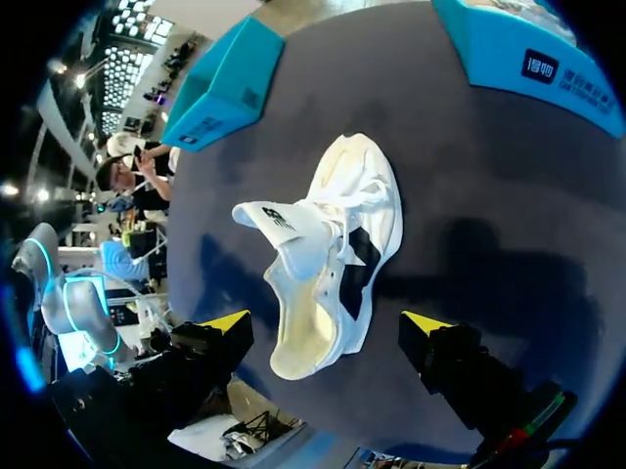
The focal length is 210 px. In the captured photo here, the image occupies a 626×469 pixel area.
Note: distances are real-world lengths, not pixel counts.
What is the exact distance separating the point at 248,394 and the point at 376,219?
241.7 cm

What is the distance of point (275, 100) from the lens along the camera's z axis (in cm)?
35.7

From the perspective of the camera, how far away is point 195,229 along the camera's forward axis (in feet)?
1.716

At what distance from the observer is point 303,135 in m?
0.316

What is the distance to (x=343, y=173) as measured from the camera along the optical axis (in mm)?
203

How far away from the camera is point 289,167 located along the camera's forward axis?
331mm

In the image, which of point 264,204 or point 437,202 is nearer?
point 264,204

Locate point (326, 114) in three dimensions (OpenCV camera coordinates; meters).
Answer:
(-0.001, -0.206, 0.294)

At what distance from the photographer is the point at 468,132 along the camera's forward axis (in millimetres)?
188

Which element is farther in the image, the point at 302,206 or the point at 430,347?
the point at 302,206

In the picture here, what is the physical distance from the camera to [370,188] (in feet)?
0.610

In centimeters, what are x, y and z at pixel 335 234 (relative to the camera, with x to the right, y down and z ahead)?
(0.8, -0.5, 17.2)

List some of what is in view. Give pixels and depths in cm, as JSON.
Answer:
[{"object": "shoe", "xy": [333, 245], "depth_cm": 17.4}, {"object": "tongue", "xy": [289, 228], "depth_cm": 12.9}]

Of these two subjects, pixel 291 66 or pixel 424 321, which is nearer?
pixel 424 321

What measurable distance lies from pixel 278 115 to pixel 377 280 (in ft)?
1.160

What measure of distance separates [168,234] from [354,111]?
84.5 centimetres

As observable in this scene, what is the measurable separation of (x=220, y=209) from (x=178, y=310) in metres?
0.541

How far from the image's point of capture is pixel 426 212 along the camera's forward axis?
223mm
